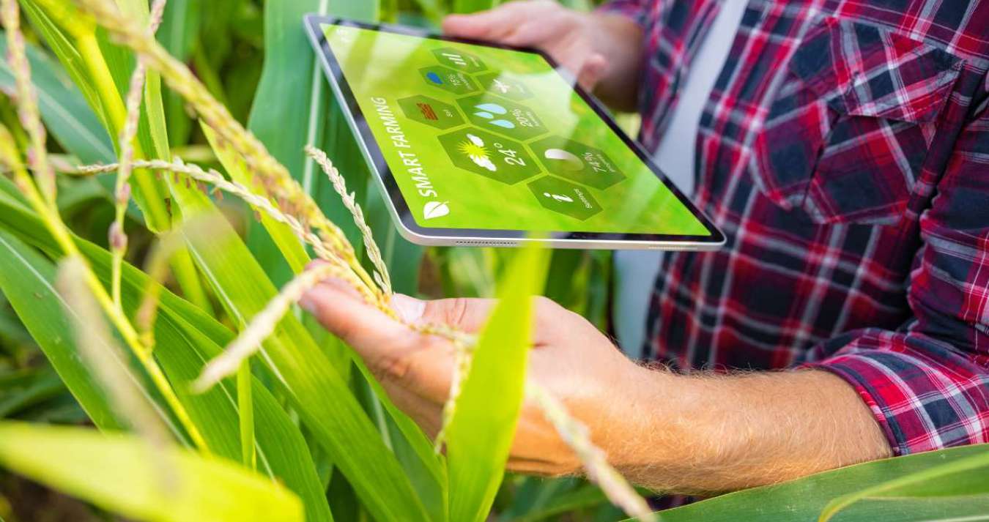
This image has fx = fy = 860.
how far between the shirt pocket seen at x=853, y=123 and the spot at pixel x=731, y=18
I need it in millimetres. 146
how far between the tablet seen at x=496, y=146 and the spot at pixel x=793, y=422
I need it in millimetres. 221
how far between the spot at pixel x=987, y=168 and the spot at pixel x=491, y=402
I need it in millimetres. 372
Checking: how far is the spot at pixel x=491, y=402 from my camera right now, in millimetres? 281
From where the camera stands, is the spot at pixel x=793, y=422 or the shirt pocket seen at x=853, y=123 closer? spot at pixel x=793, y=422
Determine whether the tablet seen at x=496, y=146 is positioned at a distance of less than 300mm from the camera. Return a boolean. False
